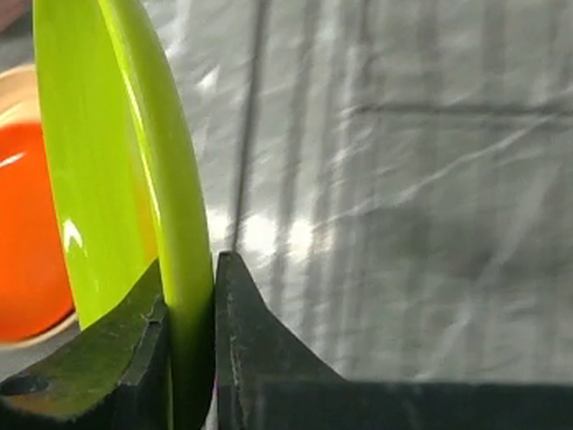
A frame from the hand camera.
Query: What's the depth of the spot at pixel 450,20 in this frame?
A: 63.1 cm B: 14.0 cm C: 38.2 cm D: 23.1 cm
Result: C
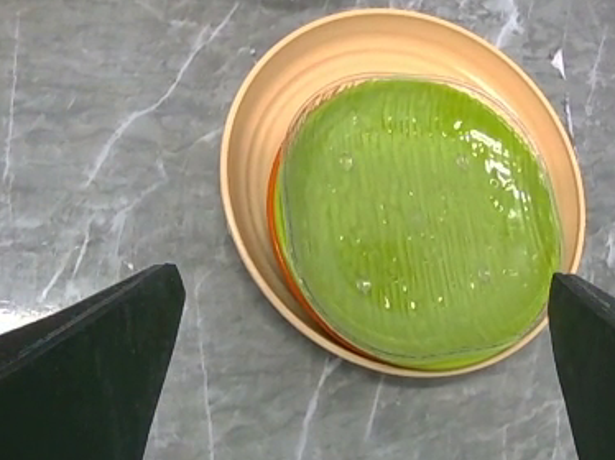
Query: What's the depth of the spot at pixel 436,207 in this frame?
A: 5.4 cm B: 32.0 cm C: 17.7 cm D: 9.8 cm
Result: B
